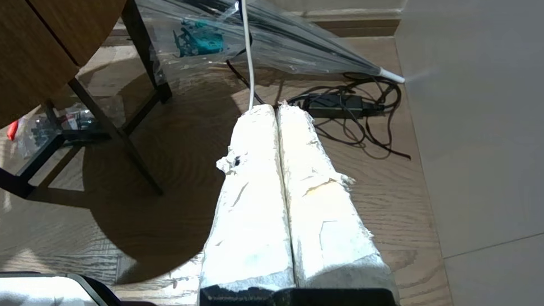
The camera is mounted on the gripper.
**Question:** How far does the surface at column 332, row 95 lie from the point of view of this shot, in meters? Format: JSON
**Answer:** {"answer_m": 0.81}

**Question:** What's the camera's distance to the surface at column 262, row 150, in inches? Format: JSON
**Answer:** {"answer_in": 4}

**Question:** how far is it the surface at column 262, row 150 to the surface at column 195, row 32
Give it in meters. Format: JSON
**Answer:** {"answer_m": 0.65}

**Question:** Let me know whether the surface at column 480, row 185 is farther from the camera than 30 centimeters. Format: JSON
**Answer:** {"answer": true}

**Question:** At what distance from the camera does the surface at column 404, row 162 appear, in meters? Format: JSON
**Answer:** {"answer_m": 0.76}

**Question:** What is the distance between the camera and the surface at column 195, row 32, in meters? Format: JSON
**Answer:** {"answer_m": 0.68}

